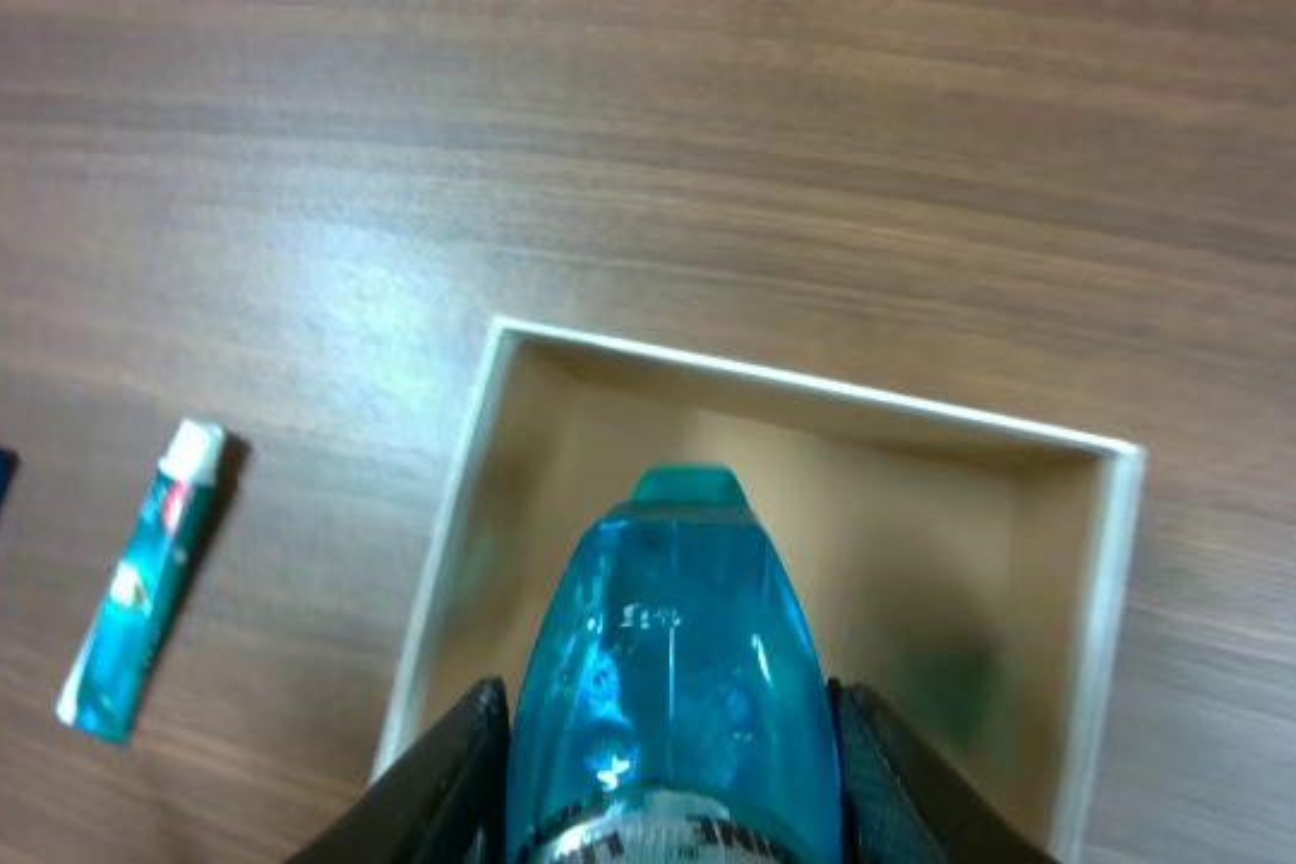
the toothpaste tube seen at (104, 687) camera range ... 13.2in
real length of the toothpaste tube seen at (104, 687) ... 5.8in
